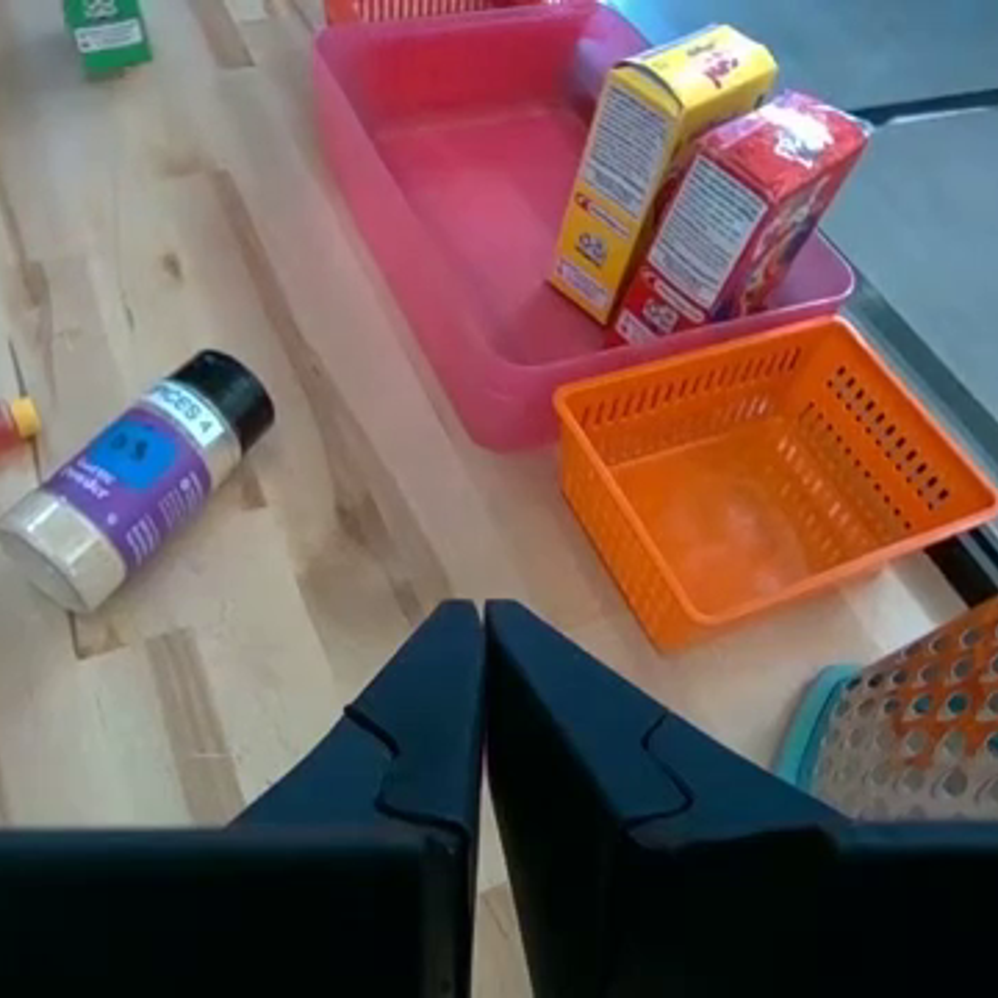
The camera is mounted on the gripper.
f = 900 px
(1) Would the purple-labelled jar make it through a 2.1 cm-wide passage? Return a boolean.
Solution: False
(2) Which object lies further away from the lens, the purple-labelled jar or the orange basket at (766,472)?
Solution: orange basket
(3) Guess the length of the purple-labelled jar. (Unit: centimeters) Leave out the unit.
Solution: 11.6
